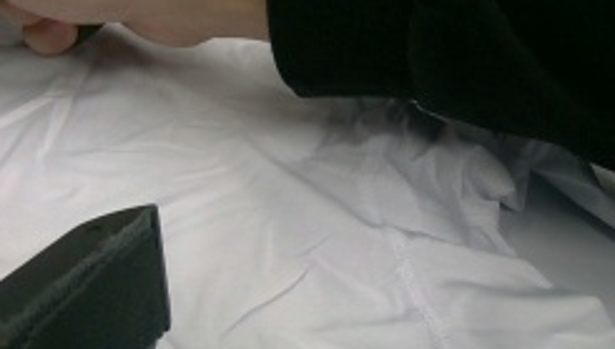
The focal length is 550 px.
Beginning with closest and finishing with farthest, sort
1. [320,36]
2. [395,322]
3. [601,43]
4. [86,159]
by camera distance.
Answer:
1. [601,43]
2. [395,322]
3. [320,36]
4. [86,159]

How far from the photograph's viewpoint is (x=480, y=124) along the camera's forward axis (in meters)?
0.196

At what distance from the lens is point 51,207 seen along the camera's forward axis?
0.673 feet

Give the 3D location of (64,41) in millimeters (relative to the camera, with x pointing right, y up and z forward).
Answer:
(-109, 60, 266)

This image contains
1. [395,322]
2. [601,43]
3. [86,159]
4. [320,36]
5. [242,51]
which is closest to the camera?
[601,43]

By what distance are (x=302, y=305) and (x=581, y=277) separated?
0.115 m

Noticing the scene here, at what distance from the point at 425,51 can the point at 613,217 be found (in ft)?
0.390

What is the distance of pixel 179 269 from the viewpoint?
19.0 cm

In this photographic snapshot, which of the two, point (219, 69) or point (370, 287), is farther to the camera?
point (219, 69)

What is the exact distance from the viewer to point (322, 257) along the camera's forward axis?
0.653 feet

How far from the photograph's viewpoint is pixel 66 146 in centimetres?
23.0

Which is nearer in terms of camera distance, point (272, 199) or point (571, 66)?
point (571, 66)

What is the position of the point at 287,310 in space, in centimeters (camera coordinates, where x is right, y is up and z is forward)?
(-0.6, -4.5, 18.2)

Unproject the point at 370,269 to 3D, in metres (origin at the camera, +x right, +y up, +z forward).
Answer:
(0.023, -0.035, 0.195)

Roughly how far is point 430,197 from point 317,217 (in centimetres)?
4.6

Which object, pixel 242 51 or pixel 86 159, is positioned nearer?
pixel 86 159

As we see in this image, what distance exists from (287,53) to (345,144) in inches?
2.14

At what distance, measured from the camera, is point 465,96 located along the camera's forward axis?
7.34 inches

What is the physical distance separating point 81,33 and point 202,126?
0.076m

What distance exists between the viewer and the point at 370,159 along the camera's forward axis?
0.235 metres

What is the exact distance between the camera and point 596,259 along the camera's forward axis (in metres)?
0.215

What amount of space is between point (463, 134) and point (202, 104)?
0.394 feet

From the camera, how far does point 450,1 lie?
174 millimetres
